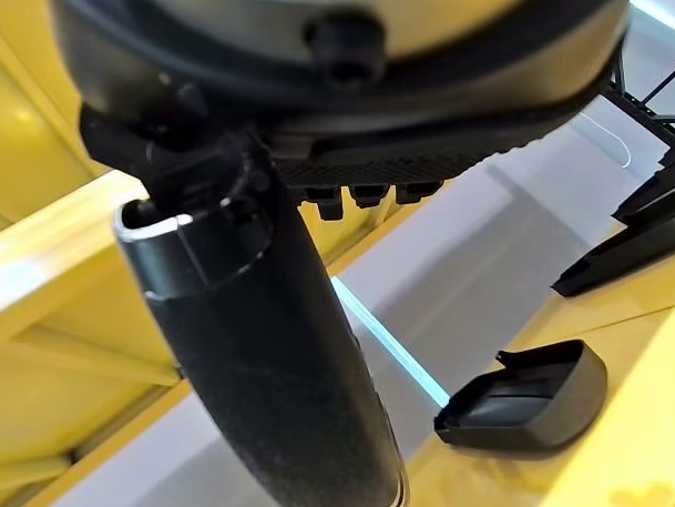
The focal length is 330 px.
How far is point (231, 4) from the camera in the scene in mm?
45

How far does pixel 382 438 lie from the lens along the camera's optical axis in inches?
3.27

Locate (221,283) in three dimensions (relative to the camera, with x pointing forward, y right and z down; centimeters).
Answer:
(5.5, -1.9, 0.5)

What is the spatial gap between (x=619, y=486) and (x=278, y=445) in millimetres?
300

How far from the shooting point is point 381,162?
0.224ft

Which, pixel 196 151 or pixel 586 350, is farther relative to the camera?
pixel 586 350

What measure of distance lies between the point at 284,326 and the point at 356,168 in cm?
3.5

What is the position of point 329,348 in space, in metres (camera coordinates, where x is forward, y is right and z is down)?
(0.068, -0.002, 0.020)

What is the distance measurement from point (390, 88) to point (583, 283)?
0.63m

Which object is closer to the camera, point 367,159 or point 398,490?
point 367,159

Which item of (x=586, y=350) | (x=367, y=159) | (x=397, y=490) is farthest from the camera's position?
(x=586, y=350)

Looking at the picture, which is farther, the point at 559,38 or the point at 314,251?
the point at 314,251

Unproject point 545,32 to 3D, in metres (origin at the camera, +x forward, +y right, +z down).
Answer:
(0.047, 0.028, -0.030)

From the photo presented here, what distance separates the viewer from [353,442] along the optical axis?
0.08 m

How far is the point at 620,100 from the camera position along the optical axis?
775 millimetres

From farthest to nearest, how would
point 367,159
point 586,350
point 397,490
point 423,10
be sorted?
point 586,350, point 397,490, point 367,159, point 423,10

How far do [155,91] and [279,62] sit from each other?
19 millimetres

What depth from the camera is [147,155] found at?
0.06 meters

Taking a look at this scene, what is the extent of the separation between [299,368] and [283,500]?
40 millimetres

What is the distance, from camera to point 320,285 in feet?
0.22

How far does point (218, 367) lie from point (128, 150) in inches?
1.60

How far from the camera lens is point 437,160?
0.224ft

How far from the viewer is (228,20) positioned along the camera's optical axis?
0.145 ft
